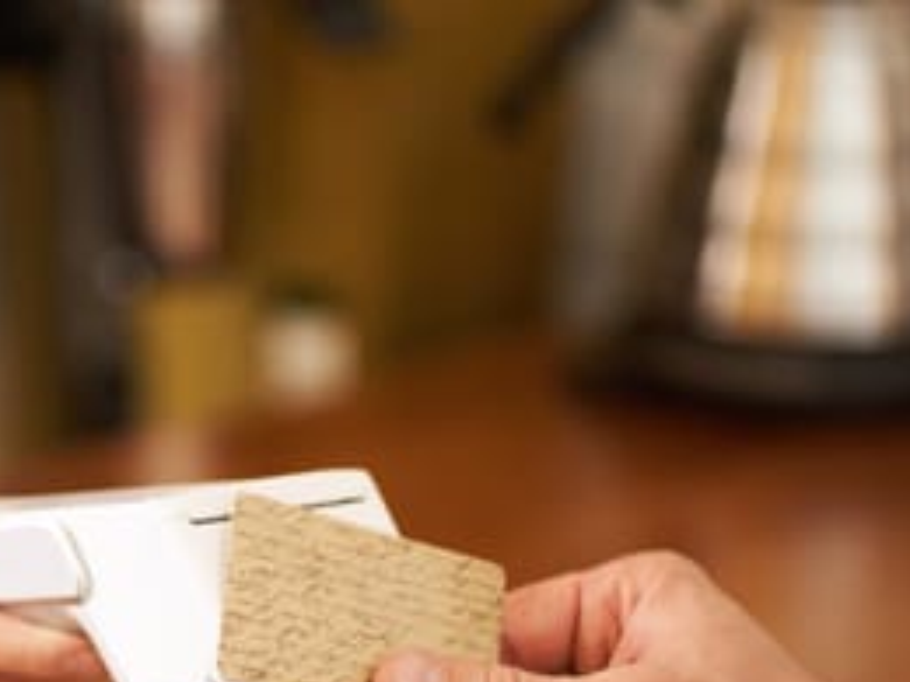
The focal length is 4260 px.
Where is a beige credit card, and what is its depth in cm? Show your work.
Location: (344, 603)
Edge pixels: (225, 599), (498, 610)
Size in the image = √((498 − 225)² + (610 − 599)²) = 273 px
Real size ≈ 8.2 cm
Depth = focal length × real size ÷ size in the image = 4260 × 8.2 ÷ 273 = 128.0 cm
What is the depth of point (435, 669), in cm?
128.0
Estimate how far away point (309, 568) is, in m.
1.280
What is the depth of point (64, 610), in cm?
137.5
